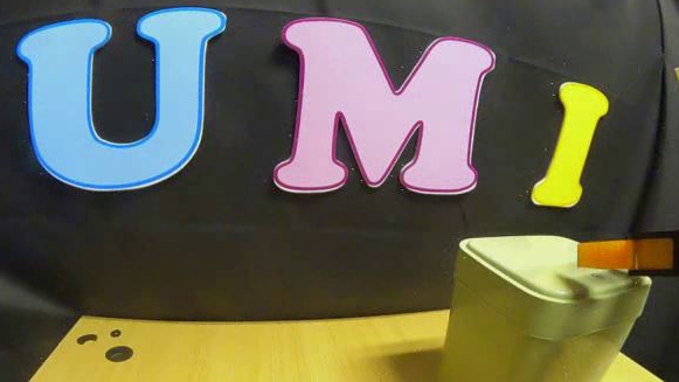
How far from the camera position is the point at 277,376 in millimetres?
521

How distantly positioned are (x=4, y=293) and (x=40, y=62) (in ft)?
1.671

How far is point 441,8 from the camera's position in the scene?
52.9 centimetres

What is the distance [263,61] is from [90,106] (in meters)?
0.264

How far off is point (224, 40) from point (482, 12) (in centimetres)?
42.0

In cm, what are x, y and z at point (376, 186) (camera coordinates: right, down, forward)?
(6.1, -0.9, 60.4)

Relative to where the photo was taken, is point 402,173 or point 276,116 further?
point 402,173

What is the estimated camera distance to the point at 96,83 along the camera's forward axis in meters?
0.445

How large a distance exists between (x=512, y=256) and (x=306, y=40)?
1.390ft

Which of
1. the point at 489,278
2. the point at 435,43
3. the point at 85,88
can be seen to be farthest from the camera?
the point at 435,43

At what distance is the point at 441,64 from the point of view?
555mm

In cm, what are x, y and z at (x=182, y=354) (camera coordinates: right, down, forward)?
(-27.4, 32.0, 55.4)

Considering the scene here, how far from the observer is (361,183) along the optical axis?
0.598 meters

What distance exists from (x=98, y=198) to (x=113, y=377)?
33.8 centimetres

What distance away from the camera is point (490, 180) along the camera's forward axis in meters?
0.631

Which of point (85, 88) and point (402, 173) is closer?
point (85, 88)

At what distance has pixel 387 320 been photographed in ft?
2.371

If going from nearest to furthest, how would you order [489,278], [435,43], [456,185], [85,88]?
[489,278], [85,88], [435,43], [456,185]

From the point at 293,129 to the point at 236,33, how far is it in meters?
0.184

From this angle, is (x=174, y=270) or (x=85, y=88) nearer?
(x=85, y=88)

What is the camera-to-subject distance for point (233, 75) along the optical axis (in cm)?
49.6

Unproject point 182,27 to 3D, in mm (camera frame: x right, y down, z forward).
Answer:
(-213, -272, 453)

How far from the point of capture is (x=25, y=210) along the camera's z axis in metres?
0.470
